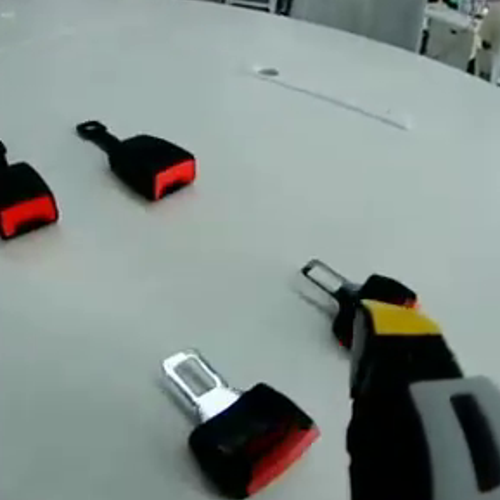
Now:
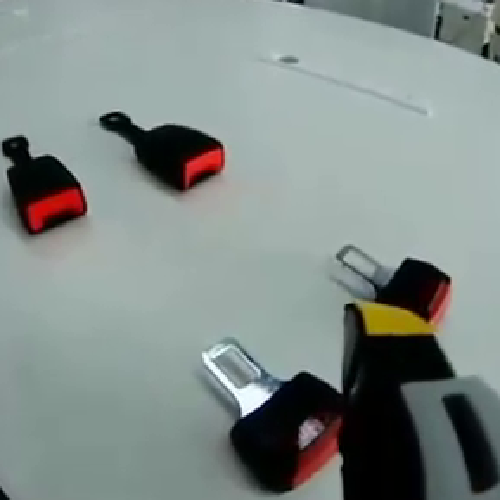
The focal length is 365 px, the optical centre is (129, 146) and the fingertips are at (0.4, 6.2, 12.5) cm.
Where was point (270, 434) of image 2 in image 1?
[228, 442]
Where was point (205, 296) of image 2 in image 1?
[169, 305]
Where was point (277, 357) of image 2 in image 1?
[237, 367]
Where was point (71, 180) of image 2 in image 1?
[44, 188]
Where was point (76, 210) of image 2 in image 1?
[48, 217]
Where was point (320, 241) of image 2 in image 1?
[287, 253]
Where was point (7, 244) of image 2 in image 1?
out of view
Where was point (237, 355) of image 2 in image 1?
[197, 364]
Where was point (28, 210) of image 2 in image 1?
[1, 216]
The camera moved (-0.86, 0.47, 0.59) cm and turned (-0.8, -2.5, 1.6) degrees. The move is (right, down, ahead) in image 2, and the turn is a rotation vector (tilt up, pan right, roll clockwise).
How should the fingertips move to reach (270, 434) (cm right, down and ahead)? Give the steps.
Same point in image 1: (228, 442)
Lens distortion: too large to triangulate
Depth ≈ 10.8 cm
Right of the camera ≈ 5.9 cm
Down from the camera ≈ 12.0 cm
From the fingertips = (right, down, depth) - fingertips = (5.9, 12.0, 10.8) - (0.4, 6.2, 12.5) = (5.5, 5.8, -1.7) cm
Between the fingers? no
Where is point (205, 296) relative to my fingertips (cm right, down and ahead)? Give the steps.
Same point in image 1: (169, 305)
Lens distortion: too large to triangulate
Depth ≈ 20.4 cm
Right of the camera ≈ 4.5 cm
Down from the camera ≈ 9.1 cm
From the fingertips = (right, down, depth) - fingertips = (4.5, 9.1, 20.4) - (0.4, 6.2, 12.5) = (4.1, 2.9, 7.9) cm
Between the fingers? no
